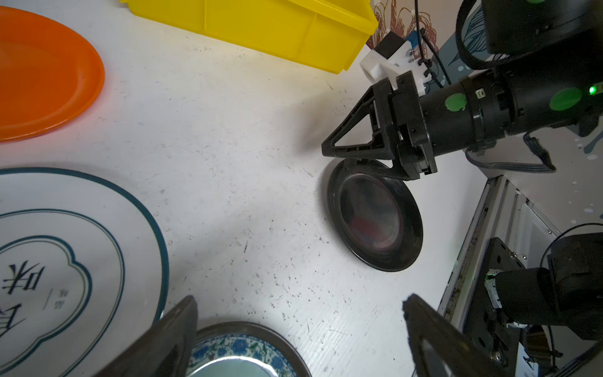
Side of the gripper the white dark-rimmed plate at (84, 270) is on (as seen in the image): left
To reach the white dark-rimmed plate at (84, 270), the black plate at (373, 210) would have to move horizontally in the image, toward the left.
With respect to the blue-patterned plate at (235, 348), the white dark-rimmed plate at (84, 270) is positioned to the left in the frame.
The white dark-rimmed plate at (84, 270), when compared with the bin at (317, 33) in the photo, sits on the left.
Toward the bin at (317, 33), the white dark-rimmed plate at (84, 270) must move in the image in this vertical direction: up.
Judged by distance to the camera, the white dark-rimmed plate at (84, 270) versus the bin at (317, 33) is closer.
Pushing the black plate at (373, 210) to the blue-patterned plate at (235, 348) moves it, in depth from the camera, closer
